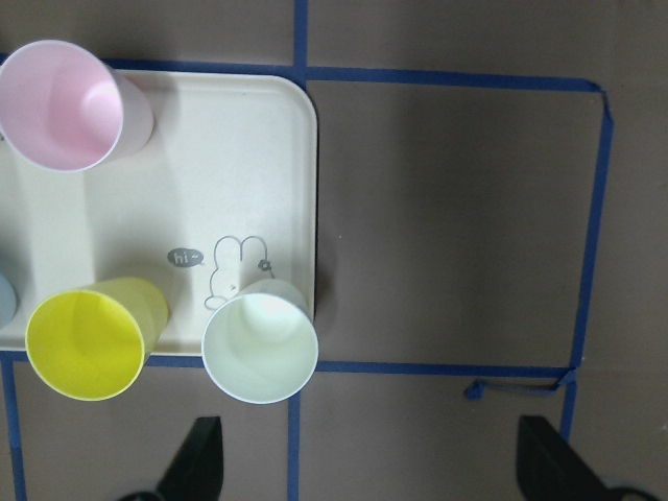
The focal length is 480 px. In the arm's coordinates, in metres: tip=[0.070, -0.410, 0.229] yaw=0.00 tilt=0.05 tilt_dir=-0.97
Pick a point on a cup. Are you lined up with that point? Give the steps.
Cup: at (73, 115)
Where the gripper would land: (345, 278)
Offset right in the picture ~ -0.193 m
Offset up in the picture ~ 0.131 m
Picture right, in the arm's axes = (cos(yaw), sin(yaw)) = (cos(0.00), sin(0.00)) = (1.000, 0.000)
Picture up, in the arm's axes = (-sin(yaw), cos(yaw)) = (0.000, 1.000)
Move = offset right * picture right + offset up * picture up = -0.193 * (1.000, 0.000) + 0.131 * (0.000, 1.000) = (-0.193, 0.131) m
Goal = tip + move = (0.070, -0.410) + (-0.193, 0.131) = (-0.123, -0.279) m
Length of the move = sqrt((-0.193)**2 + 0.131**2) = 0.233 m
Lined up (within 0.02 m)? 0.233 >= 0.02, so no
